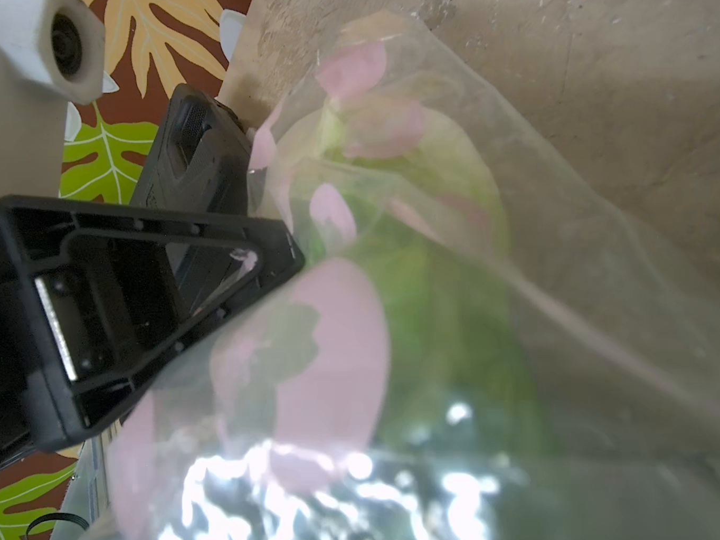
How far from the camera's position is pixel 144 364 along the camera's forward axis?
3.91 inches

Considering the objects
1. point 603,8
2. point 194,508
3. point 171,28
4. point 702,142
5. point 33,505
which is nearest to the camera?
point 194,508

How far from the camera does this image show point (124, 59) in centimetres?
43.1

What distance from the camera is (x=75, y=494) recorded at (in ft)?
1.559

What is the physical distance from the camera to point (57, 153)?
0.432 ft

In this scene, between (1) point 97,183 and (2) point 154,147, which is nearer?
(2) point 154,147

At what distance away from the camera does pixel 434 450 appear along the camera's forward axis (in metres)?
0.065

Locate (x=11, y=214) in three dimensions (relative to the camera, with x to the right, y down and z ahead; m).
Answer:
(-0.090, -0.013, 0.085)

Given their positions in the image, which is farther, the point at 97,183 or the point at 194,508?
the point at 97,183

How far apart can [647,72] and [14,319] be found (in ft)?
0.686

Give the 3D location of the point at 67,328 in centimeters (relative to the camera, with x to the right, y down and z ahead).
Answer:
(-8.0, 1.5, 9.0)

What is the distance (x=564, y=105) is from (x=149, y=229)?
0.158 m

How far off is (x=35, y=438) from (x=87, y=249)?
0.166 ft

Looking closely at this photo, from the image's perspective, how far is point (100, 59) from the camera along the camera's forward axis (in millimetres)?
137

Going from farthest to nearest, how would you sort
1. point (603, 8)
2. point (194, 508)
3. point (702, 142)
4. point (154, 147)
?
point (154, 147) → point (603, 8) → point (702, 142) → point (194, 508)

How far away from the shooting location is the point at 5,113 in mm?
108

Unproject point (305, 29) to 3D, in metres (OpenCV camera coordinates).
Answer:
(-0.052, -0.208, 0.329)

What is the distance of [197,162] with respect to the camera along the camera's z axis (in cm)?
24.4

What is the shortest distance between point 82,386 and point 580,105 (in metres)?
0.190

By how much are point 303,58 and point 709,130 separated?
28.9 cm

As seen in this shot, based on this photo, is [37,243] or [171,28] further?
[171,28]

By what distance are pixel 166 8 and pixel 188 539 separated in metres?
0.572

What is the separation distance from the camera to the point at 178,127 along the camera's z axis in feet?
1.065
